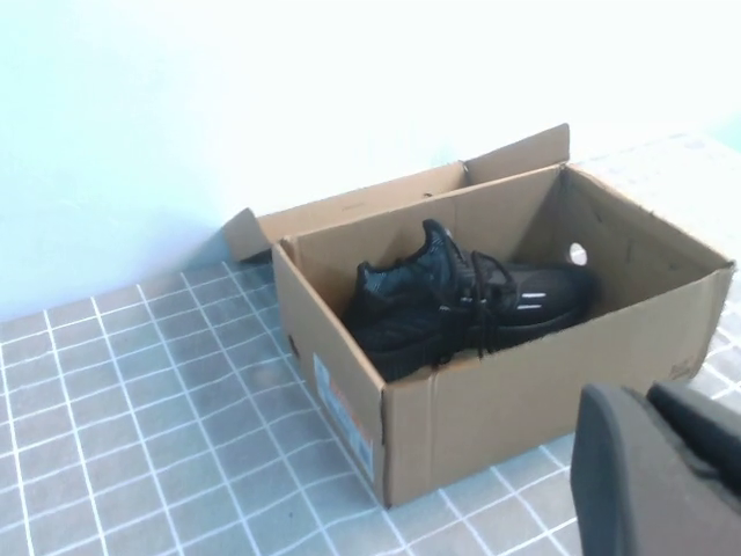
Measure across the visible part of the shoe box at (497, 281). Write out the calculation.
Actual span ≈ 34.1 cm
Edge pixels: (300, 367), (653, 214)
Span in the image = √((653 - 300)² + (367 - 214)²) = 385 px
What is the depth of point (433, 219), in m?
0.657
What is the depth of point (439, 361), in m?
0.656
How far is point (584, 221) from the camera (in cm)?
69.8
